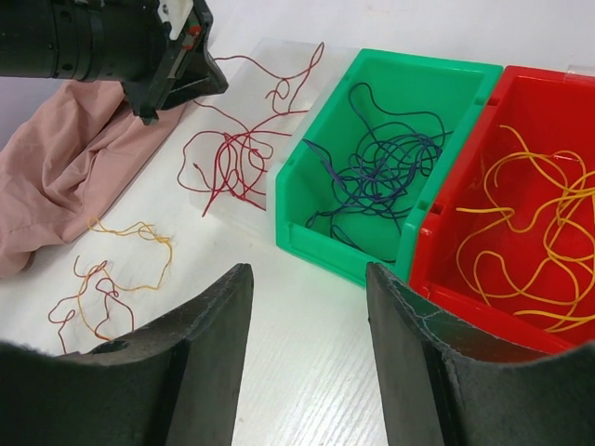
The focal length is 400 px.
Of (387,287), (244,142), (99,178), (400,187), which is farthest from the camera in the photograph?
(99,178)

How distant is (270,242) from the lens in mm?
386

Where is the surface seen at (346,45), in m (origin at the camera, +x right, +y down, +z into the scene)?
(0.058, -0.212, 0.476)

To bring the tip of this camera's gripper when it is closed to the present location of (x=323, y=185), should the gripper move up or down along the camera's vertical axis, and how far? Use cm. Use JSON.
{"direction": "up", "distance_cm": 4.9}

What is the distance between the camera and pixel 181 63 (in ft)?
0.920

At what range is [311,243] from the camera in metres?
0.315

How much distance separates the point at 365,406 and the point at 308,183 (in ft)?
0.569

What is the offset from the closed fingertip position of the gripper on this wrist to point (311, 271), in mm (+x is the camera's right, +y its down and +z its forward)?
(9, 26, 204)

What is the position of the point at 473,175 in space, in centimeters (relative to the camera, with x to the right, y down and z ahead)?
(11.8, -3.2, 26.4)

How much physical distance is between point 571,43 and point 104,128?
1.869 feet

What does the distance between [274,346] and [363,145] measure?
19.2 cm

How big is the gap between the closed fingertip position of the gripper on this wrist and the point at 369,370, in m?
0.180

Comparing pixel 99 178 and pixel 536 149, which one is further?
pixel 99 178

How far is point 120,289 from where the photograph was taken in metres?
0.437

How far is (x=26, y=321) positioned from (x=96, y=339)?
0.124 meters

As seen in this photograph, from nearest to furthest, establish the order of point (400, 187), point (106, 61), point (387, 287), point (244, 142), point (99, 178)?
point (387, 287), point (106, 61), point (400, 187), point (244, 142), point (99, 178)

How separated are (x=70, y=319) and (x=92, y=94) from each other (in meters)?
0.307

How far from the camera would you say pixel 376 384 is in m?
0.289

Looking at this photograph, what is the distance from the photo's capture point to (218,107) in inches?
20.41

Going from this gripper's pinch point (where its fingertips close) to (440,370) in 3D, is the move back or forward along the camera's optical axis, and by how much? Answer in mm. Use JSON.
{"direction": "back", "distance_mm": 87}

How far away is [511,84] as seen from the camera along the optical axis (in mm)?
265

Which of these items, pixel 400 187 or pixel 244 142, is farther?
pixel 244 142

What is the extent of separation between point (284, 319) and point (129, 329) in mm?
172

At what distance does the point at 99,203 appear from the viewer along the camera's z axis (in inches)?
19.89

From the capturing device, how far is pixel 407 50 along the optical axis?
0.431 metres

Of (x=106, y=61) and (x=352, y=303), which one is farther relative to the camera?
(x=352, y=303)

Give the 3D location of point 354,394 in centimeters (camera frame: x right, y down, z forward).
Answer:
(4.2, 12.6, 29.2)
